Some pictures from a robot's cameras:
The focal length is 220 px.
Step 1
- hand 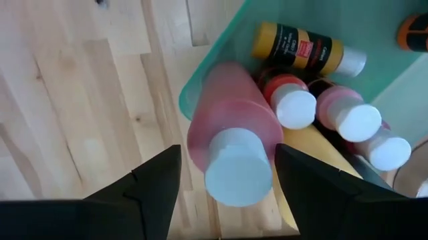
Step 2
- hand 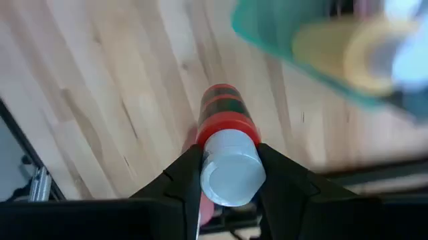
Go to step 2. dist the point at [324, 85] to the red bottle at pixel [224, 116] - 23 cm.
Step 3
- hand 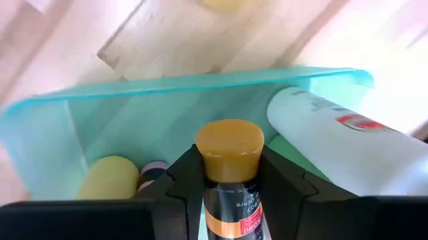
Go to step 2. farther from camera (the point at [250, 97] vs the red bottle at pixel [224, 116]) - The point at [250, 97].
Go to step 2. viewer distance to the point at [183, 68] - 29 cm.
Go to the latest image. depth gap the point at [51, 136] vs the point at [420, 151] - 9 cm.
